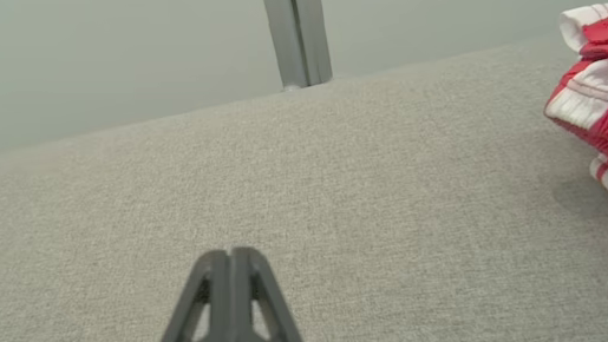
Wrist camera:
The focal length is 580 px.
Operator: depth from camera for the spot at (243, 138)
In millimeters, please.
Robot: 427 mm
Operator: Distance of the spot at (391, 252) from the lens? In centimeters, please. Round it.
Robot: 29 cm
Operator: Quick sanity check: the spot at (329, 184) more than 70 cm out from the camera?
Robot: No
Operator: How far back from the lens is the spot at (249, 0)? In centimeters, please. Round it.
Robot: 81 cm
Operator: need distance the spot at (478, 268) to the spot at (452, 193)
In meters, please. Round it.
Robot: 0.06 m
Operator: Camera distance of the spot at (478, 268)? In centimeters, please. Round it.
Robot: 27 cm
